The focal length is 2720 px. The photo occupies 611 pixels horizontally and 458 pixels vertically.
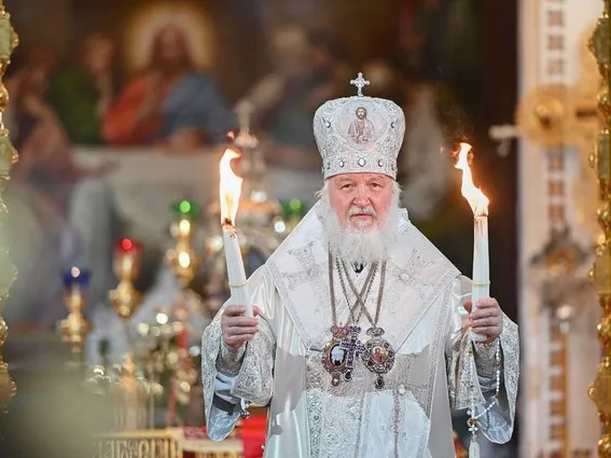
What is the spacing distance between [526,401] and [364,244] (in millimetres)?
10771

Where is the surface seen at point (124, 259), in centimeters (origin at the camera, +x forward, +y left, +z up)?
(1660, 111, -18)

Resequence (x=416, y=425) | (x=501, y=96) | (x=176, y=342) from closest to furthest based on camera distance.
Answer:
(x=416, y=425) → (x=176, y=342) → (x=501, y=96)

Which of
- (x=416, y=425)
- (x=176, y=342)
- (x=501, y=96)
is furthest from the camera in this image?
(x=501, y=96)

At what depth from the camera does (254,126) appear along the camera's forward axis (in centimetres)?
2273

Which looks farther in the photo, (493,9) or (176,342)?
(493,9)

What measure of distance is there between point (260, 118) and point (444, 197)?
183 cm

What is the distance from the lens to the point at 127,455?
1216cm

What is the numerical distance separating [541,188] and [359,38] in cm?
293

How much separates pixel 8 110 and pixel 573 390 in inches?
220

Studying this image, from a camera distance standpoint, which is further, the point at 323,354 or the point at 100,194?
the point at 100,194

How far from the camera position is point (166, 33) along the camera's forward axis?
23.4 meters

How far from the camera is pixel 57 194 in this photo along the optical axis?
22.9 meters

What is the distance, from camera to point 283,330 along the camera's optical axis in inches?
379

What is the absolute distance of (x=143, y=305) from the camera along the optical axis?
19768 mm

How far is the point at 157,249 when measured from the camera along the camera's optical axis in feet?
74.8

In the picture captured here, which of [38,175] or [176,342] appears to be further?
[38,175]

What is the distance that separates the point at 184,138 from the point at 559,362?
4.52 m

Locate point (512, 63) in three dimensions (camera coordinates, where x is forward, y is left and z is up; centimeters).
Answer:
(2109, -161, 129)

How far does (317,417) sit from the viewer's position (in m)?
9.45

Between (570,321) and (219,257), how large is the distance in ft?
13.7

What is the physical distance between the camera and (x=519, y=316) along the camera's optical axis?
20573 millimetres

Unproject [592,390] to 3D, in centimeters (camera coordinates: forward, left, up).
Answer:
(1013, -107, -60)
